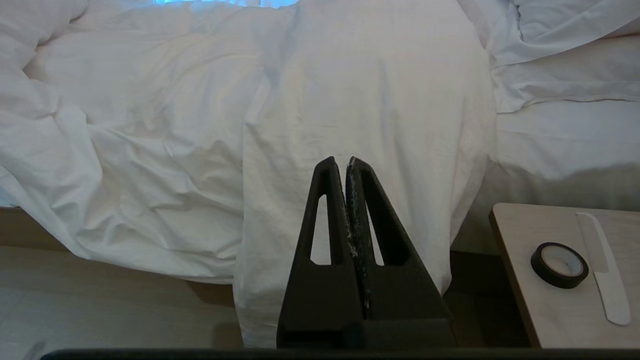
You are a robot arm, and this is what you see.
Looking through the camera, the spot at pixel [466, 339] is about 0.81 m away.
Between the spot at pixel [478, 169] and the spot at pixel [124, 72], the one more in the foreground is the spot at pixel [478, 169].
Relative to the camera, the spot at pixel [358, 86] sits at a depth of 0.48 m.
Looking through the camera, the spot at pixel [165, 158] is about 0.51 m away.
